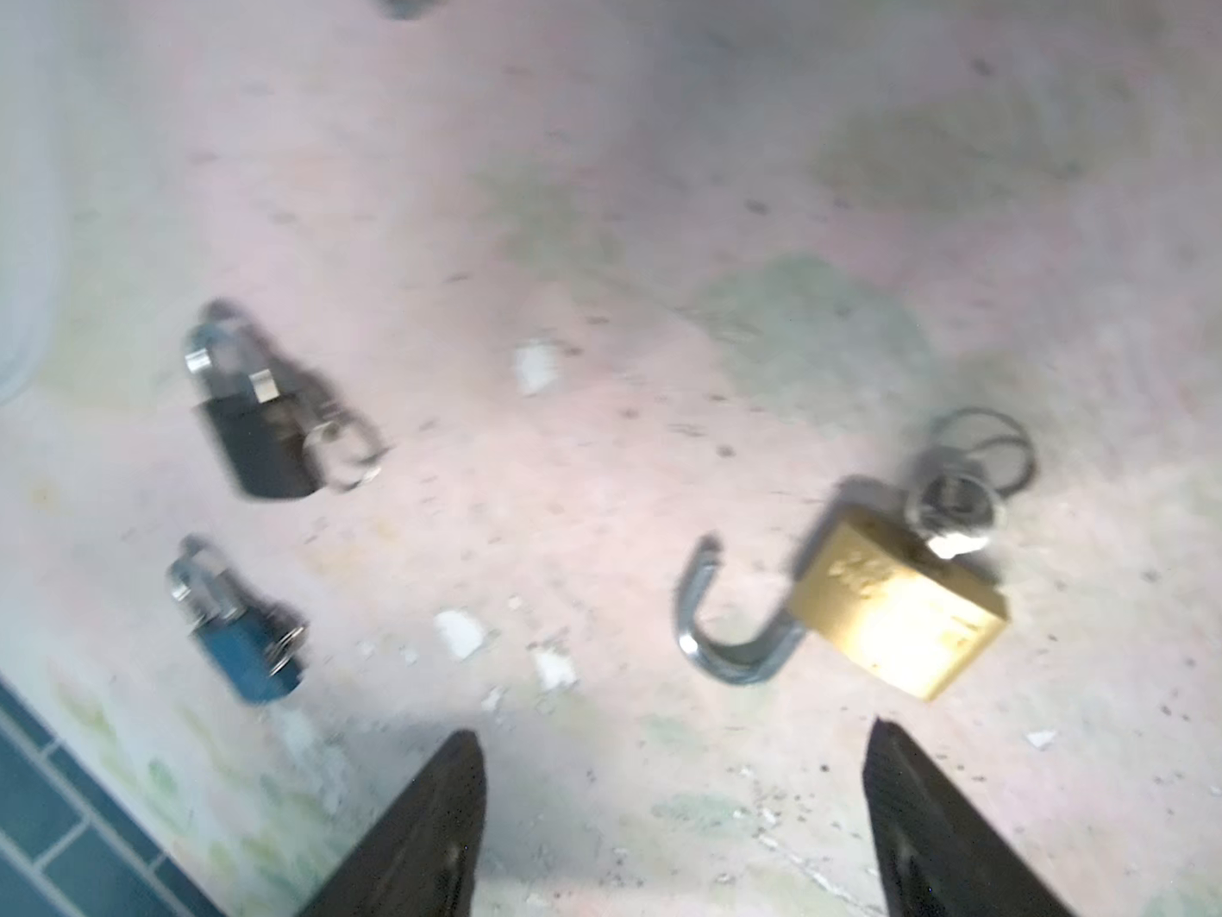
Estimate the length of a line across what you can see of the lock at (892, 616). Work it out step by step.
Real span ≈ 4.3 cm
Opposite edges: (837, 508), (933, 697)
Apparent span = √((933 - 837)² + (697 - 508)²) = 212 px
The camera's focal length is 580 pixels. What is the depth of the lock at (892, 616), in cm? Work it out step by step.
Depth = focal length · real span / apparent span = 580 · 4.3 / 212 = 11.8 cm
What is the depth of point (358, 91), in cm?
12.4
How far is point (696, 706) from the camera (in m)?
0.164
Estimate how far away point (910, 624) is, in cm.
11.8
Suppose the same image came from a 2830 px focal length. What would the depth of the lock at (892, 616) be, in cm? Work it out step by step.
Depth = focal length · real span / apparent span = 2830 · 4.3 / 212 = 57.4 cm
